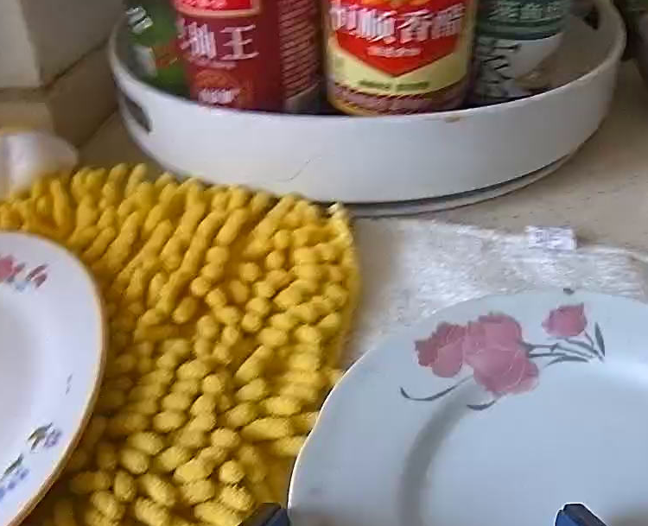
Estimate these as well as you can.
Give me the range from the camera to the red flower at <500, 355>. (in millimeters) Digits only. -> 177
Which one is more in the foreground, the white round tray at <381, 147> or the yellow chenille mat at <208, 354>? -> yellow chenille mat
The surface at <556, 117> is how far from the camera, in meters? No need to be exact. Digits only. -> 0.28
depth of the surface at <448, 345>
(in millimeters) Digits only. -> 179
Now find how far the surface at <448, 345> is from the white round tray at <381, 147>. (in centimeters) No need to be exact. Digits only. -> 11
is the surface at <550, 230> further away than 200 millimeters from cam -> Yes
